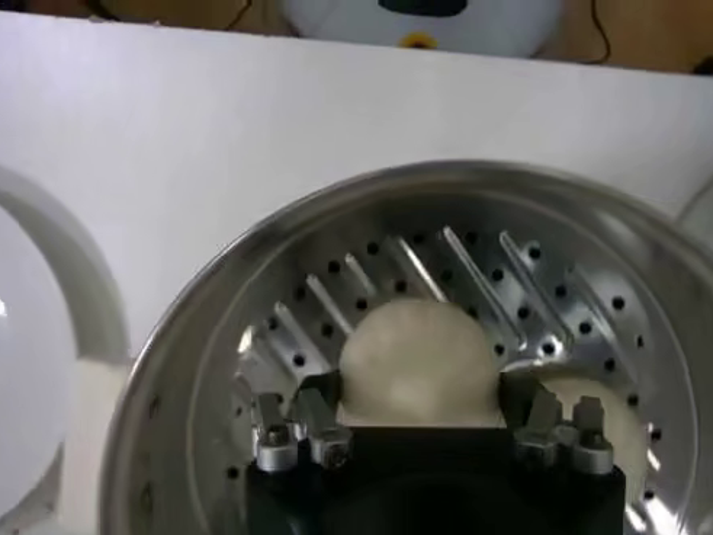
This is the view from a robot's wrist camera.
Point (413, 448) is it farther from camera than point (591, 223)?

nope

Give me the difference in range between point (600, 119) and point (533, 205), the first being farther. (Unit: m)

about 0.142m

distance camera point (706, 457)
(Unit: m)

about 0.240m

